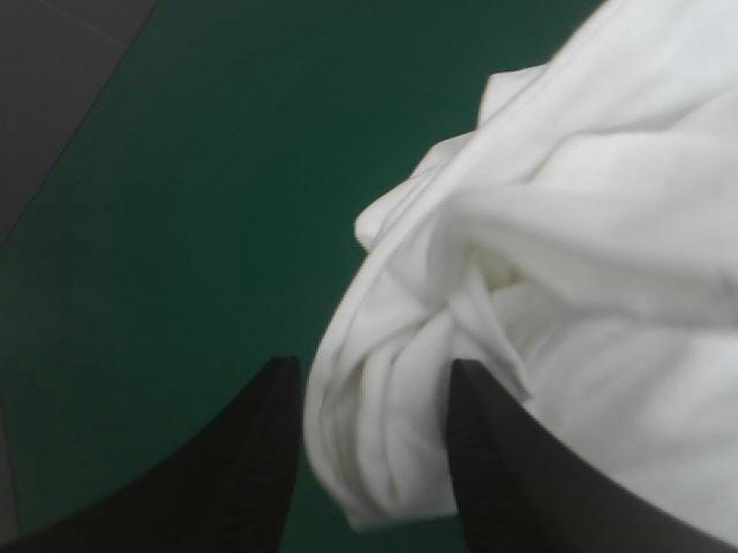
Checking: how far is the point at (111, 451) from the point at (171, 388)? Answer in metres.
About 0.064 m

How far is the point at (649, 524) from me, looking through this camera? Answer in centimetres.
About 6.5 cm

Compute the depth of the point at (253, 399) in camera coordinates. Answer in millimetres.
About 98 mm

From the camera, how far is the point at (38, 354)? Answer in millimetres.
About 431 mm

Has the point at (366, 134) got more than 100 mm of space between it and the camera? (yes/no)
Yes

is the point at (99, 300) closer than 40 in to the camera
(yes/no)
Yes

